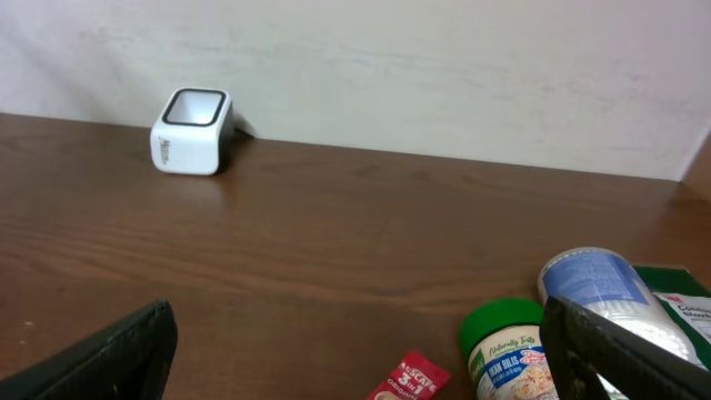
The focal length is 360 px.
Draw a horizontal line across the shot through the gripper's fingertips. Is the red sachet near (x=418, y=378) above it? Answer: No.
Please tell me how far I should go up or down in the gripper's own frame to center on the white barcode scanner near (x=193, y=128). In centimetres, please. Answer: 3.9 centimetres down.
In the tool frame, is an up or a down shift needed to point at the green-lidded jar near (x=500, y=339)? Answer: Down.
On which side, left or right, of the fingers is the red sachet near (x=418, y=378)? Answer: Right.
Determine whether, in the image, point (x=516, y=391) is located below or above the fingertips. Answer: Below.
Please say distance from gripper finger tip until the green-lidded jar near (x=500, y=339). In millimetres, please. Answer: Approximately 171 millimetres.
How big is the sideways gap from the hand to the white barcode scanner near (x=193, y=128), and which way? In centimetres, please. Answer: 20.7 centimetres left.
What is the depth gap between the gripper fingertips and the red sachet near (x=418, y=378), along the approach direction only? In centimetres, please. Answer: Approximately 10.8 centimetres.
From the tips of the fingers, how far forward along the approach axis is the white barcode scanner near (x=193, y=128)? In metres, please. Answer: Approximately 0.386 metres.
